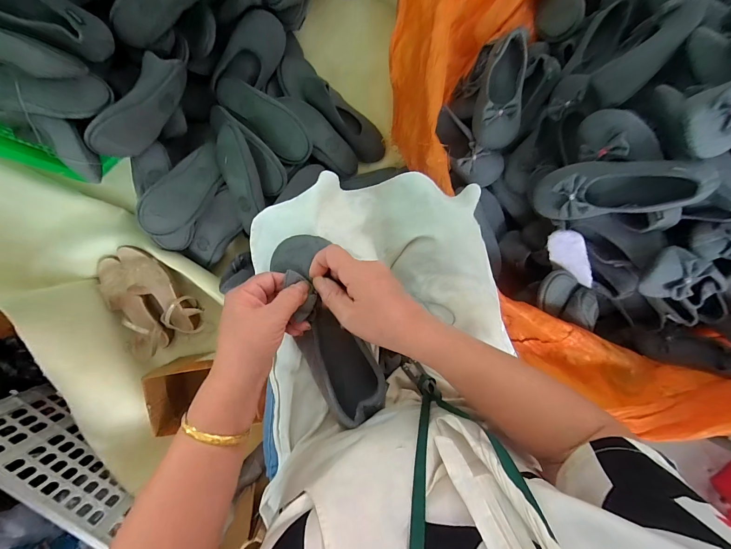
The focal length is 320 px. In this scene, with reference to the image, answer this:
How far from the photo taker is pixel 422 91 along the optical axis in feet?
2.248

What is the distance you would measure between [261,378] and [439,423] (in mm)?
178

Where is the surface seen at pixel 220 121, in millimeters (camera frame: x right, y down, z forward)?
(-318, -335, 703)

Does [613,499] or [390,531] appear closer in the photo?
[390,531]

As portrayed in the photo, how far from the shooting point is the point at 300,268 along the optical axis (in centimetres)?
34.8

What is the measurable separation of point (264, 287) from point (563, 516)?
291 mm

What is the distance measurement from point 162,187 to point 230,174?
5.40 inches

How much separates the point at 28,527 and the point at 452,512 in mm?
837

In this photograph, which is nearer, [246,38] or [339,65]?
[246,38]

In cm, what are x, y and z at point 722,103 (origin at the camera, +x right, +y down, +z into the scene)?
(53.8, -25.7, 48.3)

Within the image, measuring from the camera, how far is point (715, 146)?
510 mm

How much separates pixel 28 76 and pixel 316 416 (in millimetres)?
734

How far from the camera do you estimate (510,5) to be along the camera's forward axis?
0.780 meters

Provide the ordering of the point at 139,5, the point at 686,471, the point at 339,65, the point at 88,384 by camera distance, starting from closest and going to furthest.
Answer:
1. the point at 139,5
2. the point at 88,384
3. the point at 339,65
4. the point at 686,471

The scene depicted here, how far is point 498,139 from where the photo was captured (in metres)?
0.706

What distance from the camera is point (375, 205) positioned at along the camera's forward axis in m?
0.505

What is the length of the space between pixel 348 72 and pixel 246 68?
27.1 centimetres

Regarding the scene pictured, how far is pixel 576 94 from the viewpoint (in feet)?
2.062

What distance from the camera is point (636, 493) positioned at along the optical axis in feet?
0.758

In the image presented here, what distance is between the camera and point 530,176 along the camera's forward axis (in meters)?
0.713

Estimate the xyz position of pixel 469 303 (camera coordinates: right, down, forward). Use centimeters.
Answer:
(13.5, 3.7, 41.7)

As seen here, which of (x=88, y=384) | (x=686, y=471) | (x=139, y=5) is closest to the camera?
(x=139, y=5)

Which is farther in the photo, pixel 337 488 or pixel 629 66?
pixel 629 66
